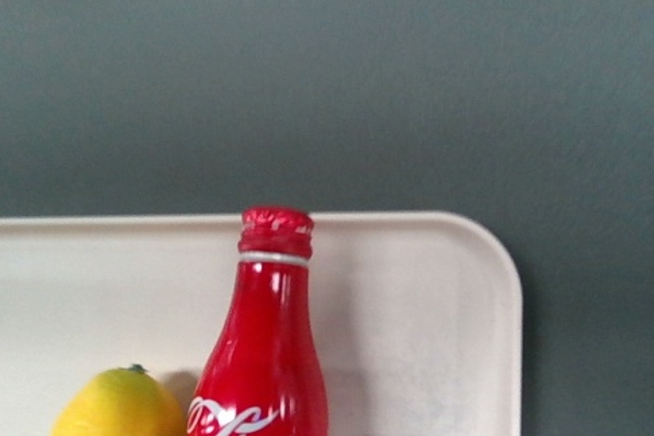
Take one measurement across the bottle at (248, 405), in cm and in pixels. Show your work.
True size ≈ 4.8 cm
Edge pixels: (192, 401), (326, 412)
Size in the image = √((326 − 192)² + (412 − 401)²) = 134 px
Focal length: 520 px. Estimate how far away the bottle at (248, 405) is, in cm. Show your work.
Distance from the camera = focal length × true size ÷ size in the image = 520 × 4.8 ÷ 134 = 18.6 cm
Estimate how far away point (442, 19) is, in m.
0.239
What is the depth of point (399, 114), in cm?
23.8
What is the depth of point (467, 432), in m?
0.215
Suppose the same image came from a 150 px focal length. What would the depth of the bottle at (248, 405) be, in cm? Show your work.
Distance from the camera = focal length × true size ÷ size in the image = 150 × 4.8 ÷ 134 = 5.4 cm
